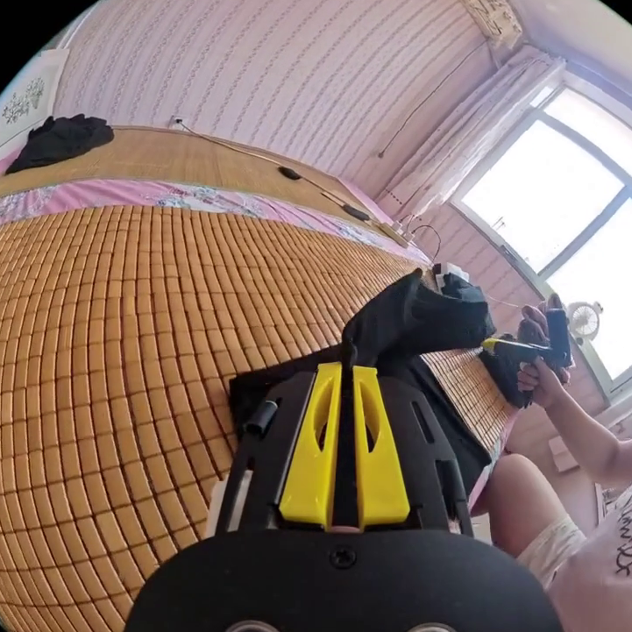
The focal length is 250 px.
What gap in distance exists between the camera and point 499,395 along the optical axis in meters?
0.61

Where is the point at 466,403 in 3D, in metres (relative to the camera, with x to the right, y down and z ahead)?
(0.353, 0.196, 0.481)

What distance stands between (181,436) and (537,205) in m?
2.15

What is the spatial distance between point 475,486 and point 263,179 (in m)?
1.12

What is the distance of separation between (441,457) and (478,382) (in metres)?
0.69

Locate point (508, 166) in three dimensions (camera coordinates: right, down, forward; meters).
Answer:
(1.360, -1.219, 1.332)

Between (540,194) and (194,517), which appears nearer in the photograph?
(194,517)

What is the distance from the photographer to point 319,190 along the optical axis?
3.630 feet

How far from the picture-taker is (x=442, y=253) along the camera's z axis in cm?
164.9

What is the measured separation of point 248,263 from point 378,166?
1.73 m

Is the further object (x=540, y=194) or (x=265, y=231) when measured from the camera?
(x=540, y=194)

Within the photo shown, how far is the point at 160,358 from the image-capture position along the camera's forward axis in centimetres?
25.2

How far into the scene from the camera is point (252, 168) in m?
0.92

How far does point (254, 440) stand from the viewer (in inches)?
2.97

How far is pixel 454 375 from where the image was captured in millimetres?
541

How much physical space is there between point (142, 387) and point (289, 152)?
5.307 feet

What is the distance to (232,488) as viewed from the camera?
0.195ft

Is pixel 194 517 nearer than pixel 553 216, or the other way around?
pixel 194 517

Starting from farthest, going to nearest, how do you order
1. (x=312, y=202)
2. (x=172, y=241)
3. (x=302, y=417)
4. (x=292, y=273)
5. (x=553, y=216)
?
(x=553, y=216)
(x=312, y=202)
(x=292, y=273)
(x=172, y=241)
(x=302, y=417)

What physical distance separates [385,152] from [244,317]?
1.86 metres

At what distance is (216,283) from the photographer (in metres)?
0.38

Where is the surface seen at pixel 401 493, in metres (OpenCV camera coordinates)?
(0.023, 0.049, 0.053)

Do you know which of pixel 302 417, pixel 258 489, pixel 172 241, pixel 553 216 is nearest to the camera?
pixel 258 489
